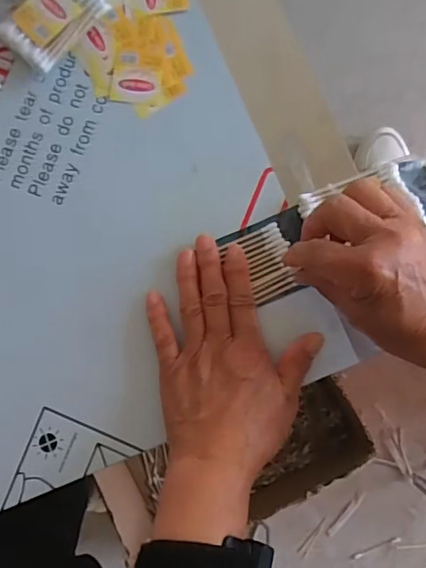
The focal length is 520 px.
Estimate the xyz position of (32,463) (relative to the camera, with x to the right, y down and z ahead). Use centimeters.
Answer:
(-13.5, 13.5, 38.4)

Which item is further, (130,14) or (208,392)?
(130,14)

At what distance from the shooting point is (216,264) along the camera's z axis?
14.99 inches

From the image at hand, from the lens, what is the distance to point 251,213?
39.7cm

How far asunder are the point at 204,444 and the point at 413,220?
0.623ft

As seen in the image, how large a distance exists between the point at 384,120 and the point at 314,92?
0.550 m

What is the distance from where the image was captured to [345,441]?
0.771 meters

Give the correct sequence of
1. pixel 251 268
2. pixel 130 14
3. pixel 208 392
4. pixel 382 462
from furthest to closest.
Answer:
1. pixel 382 462
2. pixel 130 14
3. pixel 251 268
4. pixel 208 392

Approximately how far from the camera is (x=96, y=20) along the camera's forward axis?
1.379 ft

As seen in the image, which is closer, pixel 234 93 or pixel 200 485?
pixel 200 485

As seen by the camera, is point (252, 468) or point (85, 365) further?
point (85, 365)

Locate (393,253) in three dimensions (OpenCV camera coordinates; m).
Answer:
(0.103, -0.017, 0.298)

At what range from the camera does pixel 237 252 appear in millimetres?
384

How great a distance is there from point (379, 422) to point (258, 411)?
519 mm

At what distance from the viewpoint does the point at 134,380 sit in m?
0.394

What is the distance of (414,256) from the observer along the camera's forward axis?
11.89 inches

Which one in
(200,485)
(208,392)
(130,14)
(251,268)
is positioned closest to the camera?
(200,485)

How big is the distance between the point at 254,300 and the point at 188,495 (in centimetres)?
14.1

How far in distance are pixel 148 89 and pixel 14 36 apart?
10.8 cm

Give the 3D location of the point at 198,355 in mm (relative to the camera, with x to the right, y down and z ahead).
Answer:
(-10, 50, 360)

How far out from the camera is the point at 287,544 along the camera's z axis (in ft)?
2.553

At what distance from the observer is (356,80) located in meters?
0.914

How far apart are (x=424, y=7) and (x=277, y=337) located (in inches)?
30.40
